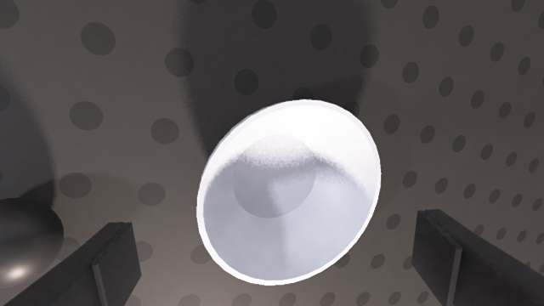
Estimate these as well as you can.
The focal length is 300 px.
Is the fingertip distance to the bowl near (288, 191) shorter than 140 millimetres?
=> yes
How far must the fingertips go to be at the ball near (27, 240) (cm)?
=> 10.7 centimetres
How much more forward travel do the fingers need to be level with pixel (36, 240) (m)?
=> 0.016 metres
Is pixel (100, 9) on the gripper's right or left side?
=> left
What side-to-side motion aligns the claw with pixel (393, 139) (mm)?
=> right by 93 millimetres
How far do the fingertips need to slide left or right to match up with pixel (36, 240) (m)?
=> left by 0.104 metres
